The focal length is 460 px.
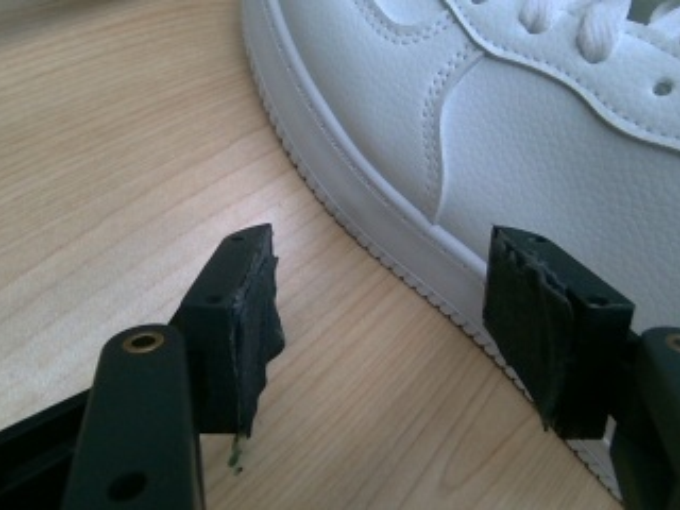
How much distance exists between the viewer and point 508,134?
116 mm

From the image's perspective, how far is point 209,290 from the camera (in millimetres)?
76

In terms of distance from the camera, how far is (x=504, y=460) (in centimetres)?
14.6

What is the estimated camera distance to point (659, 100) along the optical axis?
0.099 meters

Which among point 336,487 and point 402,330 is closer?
point 336,487

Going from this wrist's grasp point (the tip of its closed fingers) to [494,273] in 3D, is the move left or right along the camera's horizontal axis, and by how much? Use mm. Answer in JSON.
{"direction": "right", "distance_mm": 24}

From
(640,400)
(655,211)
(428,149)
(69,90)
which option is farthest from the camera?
(69,90)

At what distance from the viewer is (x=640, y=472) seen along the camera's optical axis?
6.7cm

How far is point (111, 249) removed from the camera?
0.133m

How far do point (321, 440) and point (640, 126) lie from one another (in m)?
0.112

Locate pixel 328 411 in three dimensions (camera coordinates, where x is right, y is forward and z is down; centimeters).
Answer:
(-0.3, 13.5, 4.6)

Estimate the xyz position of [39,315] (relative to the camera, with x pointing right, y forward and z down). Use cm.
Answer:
(-8.0, 12.2, 1.6)

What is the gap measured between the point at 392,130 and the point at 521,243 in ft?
0.176

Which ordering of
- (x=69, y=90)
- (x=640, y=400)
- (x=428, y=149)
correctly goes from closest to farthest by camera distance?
1. (x=640, y=400)
2. (x=428, y=149)
3. (x=69, y=90)

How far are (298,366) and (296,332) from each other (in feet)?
0.034

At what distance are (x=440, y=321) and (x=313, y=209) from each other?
0.058m

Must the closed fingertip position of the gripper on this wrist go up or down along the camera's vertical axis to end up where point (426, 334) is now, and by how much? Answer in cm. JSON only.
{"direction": "down", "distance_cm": 2.4}

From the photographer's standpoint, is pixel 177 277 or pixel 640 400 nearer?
pixel 640 400

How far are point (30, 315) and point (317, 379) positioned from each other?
8.0 centimetres

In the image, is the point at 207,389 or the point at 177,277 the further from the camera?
the point at 177,277

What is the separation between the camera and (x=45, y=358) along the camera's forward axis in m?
0.118

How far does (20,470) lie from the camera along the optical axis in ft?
0.199

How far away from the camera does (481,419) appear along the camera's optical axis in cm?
14.8

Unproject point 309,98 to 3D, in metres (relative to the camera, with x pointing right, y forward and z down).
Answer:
(-0.009, 0.141, -0.048)

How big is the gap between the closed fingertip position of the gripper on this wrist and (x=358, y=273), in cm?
4.3

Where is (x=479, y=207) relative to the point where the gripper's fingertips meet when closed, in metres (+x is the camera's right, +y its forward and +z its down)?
(0.028, 0.012, -0.015)
